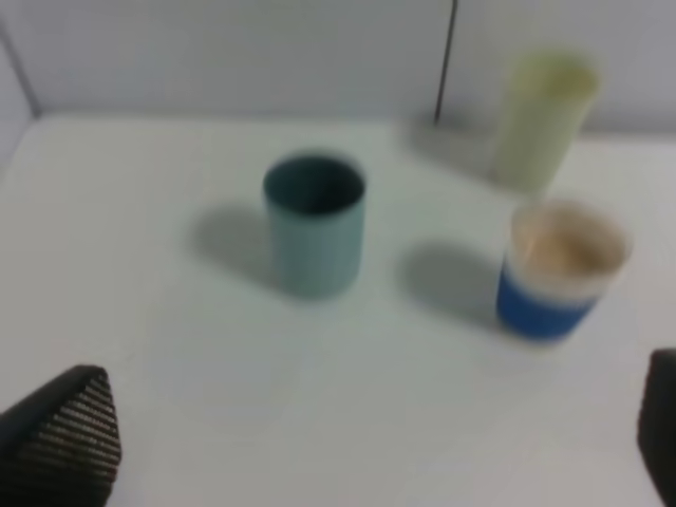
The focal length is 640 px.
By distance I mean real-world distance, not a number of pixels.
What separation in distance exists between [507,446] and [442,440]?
0.043 metres

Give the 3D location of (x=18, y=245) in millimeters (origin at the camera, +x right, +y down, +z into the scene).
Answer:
(-276, -4, 563)

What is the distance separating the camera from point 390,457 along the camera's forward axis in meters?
0.412

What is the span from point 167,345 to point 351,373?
0.136 m

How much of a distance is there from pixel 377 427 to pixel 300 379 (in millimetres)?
64

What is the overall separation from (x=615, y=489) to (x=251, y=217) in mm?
379

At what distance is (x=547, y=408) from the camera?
0.451 meters

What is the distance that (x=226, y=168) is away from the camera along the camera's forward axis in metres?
0.667

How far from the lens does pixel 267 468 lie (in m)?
0.403

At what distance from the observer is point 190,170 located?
66.4 centimetres

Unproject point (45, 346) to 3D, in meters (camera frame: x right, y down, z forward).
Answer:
(-0.211, 0.070, 0.470)

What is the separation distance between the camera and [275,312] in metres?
0.504

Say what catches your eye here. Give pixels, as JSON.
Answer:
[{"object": "blue paper cup", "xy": [560, 270]}, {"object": "taller pale yellow-green tumbler", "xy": [544, 120]}]

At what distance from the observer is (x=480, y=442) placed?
0.426 meters

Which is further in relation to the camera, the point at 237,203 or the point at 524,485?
the point at 237,203

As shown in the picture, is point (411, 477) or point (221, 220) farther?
point (221, 220)

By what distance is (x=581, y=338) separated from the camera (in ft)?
1.660

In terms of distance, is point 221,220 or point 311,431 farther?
point 221,220
